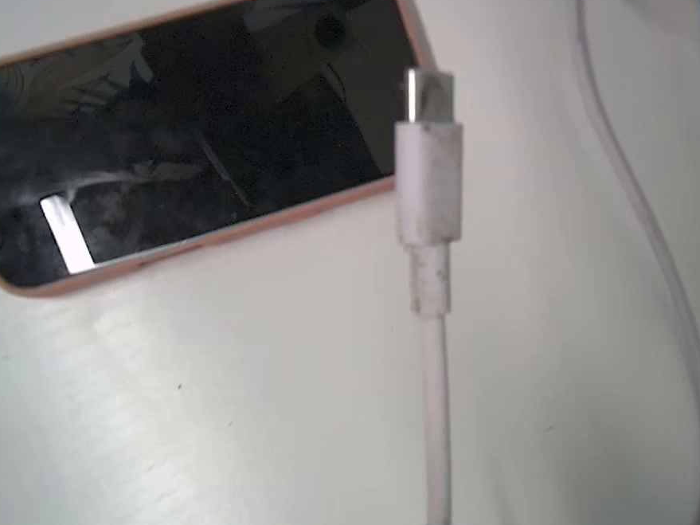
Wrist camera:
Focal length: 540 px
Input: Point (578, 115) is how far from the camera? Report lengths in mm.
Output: I'd estimate 191 mm.
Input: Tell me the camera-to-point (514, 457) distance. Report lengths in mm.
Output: It's roughly 180 mm from the lens.
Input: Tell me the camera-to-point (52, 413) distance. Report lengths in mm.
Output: Maybe 191 mm.
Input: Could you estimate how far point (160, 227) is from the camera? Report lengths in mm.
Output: 185 mm, roughly.
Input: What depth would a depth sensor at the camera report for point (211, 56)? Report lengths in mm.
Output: Estimated at 190 mm.
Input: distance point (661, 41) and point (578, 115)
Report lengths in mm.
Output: About 46 mm apart.
